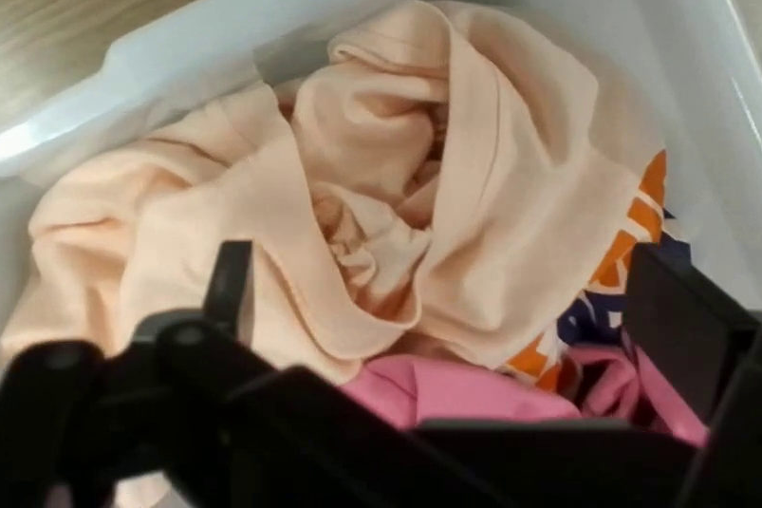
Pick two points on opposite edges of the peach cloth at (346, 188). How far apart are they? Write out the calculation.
Actual size: about 18.4 cm
Opposite edges: (78, 167), (626, 210)
Apparent size = sqrt((626 - 78)^2 + (210 - 167)^2) = 550 px
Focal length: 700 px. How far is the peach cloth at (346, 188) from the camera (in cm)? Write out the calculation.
Depth = focal length * actual size / apparent size = 700 * 18.4 / 550 = 23.4 cm
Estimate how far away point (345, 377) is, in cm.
22.6
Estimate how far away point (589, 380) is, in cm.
28.8
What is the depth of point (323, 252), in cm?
21.6
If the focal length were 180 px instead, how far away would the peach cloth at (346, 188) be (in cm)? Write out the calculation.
Depth = focal length * actual size / apparent size = 180 * 18.4 / 550 = 6.0 cm
